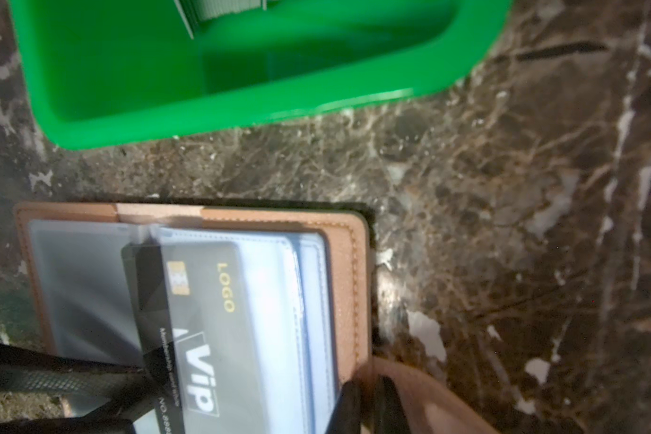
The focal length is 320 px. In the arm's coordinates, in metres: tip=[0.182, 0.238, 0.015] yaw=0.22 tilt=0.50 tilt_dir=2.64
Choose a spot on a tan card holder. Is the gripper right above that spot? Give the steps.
Tan card holder: pixel (346, 273)
Where the gripper would land: (367, 384)
Error right in the picture: about -0.004 m
Error up in the picture: about 0.035 m
Picture right, in the arm's axes = (cos(yaw), sin(yaw)) = (cos(0.22), sin(0.22)) = (0.976, 0.218)
Picture up, in the arm's axes = (-sin(yaw), cos(yaw)) = (-0.218, 0.976)
Move = error right * picture right + error up * picture up = -0.004 * (0.976, 0.218) + 0.035 * (-0.218, 0.976) = (-0.012, 0.033) m
Goal = tip + move = (0.182, 0.238) + (-0.012, 0.033) = (0.170, 0.271) m
Distance to move = sqrt((-0.012)^2 + 0.033^2) = 0.035 m
Lined up (within 0.02 m)? 0.035 >= 0.02, so no
